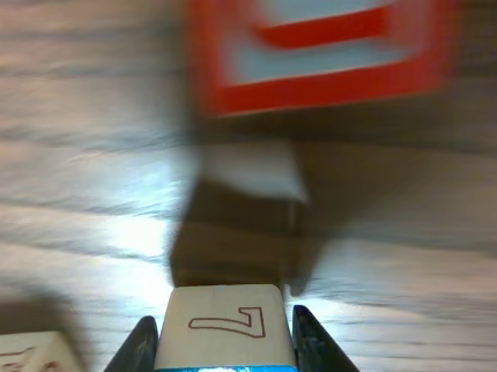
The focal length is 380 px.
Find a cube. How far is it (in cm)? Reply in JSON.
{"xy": [225, 364], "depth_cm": 7.8}
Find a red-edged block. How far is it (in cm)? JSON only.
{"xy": [290, 53], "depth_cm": 4.7}
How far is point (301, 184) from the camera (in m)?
0.088
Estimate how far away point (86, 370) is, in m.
0.130
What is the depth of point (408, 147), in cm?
8.1
